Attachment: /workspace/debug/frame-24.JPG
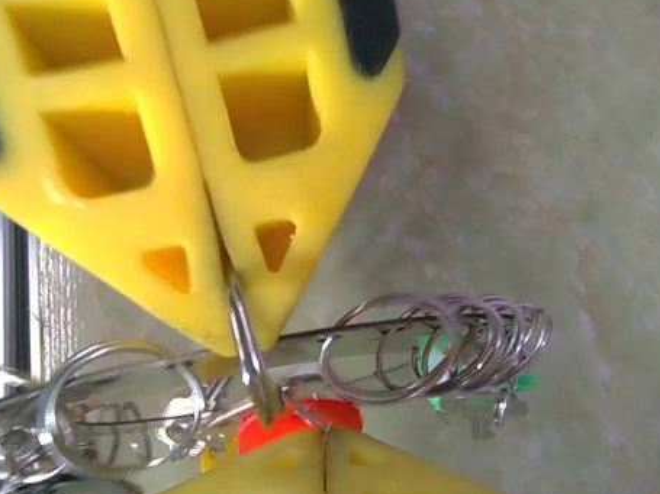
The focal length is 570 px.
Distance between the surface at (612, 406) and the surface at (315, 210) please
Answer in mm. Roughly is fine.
259 millimetres
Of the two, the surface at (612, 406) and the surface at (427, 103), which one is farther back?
The surface at (427, 103)
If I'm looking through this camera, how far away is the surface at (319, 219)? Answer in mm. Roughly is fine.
65 millimetres
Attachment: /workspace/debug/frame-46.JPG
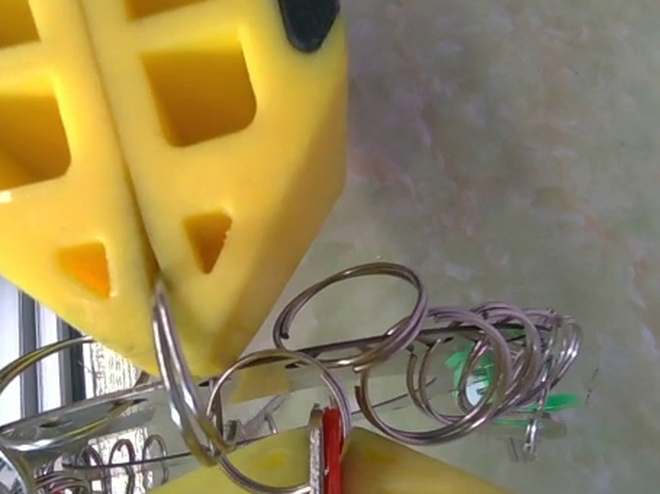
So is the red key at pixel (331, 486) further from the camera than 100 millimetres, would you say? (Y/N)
N
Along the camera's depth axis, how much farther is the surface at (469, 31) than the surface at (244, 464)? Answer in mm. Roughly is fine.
263 millimetres
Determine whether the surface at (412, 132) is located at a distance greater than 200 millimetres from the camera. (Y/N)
Y
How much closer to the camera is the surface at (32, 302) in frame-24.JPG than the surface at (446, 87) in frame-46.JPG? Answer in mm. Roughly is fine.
69 millimetres
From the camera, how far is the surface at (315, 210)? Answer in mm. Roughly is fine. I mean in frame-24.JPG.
65 millimetres
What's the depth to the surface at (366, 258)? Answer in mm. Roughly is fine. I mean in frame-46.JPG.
283 millimetres
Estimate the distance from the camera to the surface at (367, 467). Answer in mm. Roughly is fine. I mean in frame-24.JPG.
77 millimetres
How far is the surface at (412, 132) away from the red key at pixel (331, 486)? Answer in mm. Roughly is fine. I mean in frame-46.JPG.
264 millimetres
